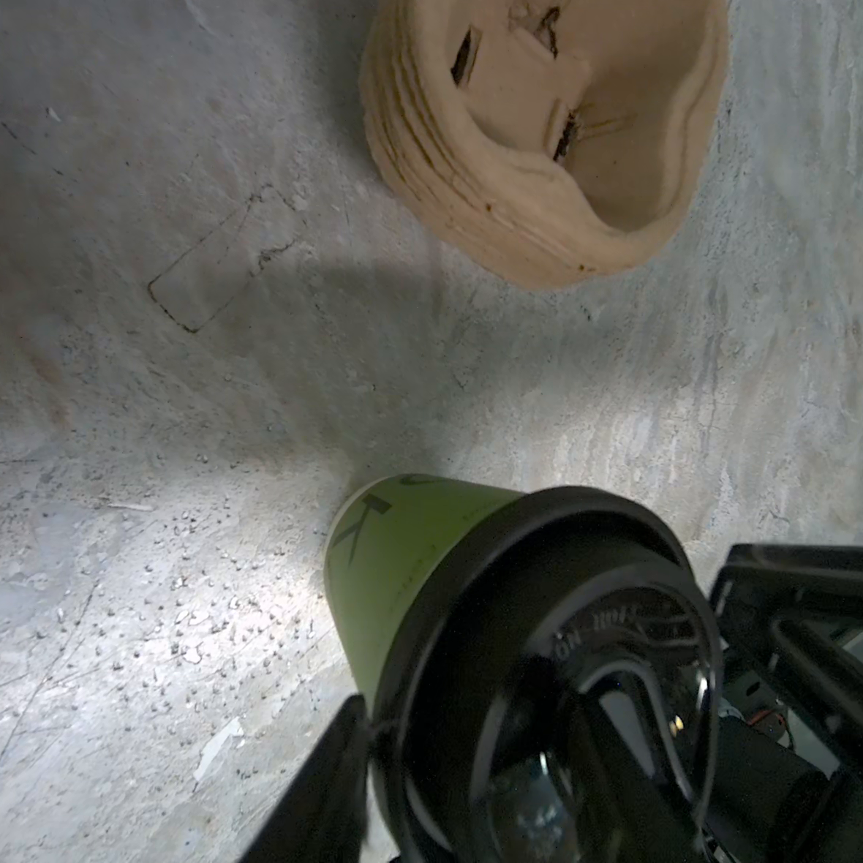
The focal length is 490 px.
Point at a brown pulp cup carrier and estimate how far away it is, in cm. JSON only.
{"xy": [541, 96], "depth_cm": 18.1}
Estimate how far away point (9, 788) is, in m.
0.15
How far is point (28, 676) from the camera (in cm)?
15.4
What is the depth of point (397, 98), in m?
0.13
